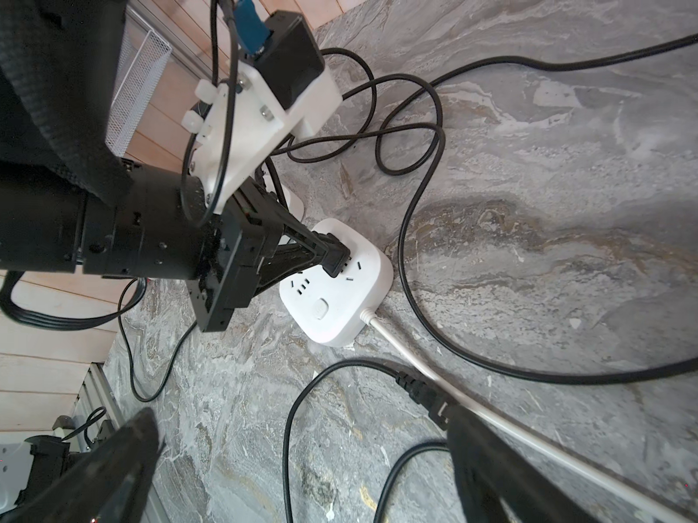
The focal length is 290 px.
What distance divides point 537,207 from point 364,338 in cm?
16.1

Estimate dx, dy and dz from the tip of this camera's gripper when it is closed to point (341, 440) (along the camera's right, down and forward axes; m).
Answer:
(0.006, 0.092, 0.156)

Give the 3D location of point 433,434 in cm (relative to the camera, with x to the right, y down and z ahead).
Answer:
(5.7, 11.3, 21.9)

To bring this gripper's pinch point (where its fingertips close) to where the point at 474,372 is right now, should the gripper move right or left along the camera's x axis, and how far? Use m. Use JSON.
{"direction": "right", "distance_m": 0.098}

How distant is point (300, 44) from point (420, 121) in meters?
0.214

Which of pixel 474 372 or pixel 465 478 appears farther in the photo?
pixel 474 372

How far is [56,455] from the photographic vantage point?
330 mm

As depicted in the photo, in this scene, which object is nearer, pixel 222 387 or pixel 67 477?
pixel 67 477

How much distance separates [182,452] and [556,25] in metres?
0.567

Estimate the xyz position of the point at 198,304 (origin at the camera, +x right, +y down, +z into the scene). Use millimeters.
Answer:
(-83, 22, 151)

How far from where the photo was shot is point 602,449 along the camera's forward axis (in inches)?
7.01

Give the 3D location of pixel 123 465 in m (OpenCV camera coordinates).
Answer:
(-0.055, 0.046, 0.064)

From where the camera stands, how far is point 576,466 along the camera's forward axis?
18.0 cm

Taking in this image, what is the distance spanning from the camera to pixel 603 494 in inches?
6.82

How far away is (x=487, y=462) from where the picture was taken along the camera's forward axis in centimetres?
8.7

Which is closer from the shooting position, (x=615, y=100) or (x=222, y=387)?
(x=615, y=100)

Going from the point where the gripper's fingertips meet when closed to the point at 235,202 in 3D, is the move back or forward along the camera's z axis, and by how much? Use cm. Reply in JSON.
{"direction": "forward", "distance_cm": 4.3}

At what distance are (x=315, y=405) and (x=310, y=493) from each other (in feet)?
0.207

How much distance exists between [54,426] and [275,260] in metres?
0.778

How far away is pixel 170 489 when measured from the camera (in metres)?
0.340

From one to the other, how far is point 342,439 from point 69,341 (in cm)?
71.2

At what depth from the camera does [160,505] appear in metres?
0.342

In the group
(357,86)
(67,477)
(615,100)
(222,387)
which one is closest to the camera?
(67,477)

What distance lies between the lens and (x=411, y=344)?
0.806 feet

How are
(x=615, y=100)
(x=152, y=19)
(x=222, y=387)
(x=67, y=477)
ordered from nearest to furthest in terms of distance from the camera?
1. (x=67, y=477)
2. (x=615, y=100)
3. (x=222, y=387)
4. (x=152, y=19)

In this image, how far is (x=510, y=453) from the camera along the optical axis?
82mm

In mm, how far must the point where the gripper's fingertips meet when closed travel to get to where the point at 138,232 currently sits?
104
